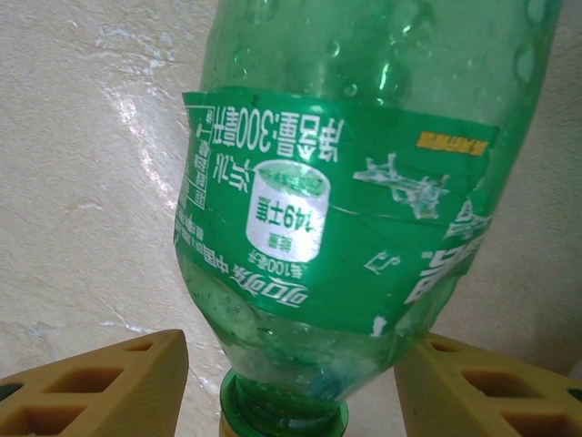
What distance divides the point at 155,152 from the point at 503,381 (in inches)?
4.11

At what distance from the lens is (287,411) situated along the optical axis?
0.076 m

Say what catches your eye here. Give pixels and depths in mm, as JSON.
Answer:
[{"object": "green bottle", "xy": [346, 182], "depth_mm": 54}]

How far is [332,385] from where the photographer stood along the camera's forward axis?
69mm

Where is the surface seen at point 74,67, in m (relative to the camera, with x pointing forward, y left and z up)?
(0.102, 0.062, 0.043)

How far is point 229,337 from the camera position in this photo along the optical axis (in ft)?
0.229

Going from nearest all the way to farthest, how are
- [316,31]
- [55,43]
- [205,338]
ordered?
1. [316,31]
2. [55,43]
3. [205,338]

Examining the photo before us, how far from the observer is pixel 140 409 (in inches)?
2.69

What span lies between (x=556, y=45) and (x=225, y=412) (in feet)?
0.417

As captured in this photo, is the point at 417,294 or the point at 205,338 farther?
the point at 205,338

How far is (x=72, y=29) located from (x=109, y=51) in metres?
0.012

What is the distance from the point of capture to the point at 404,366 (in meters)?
0.088

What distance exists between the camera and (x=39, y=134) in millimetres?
108

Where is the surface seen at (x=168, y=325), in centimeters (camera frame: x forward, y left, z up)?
(12.3, 4.1, -3.7)

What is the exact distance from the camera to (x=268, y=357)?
0.066 m

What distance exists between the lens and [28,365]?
0.130 m

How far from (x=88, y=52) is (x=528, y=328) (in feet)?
0.525

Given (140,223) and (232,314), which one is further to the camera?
(140,223)
